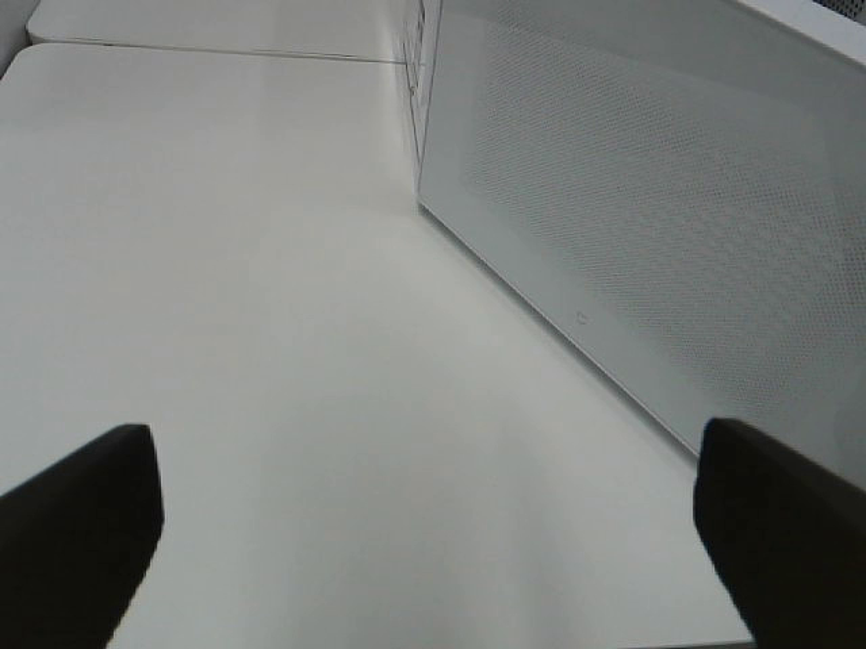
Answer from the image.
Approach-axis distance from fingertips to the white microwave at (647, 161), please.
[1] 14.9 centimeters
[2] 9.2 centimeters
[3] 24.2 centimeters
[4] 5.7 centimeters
3
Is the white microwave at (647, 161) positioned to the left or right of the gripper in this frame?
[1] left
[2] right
2
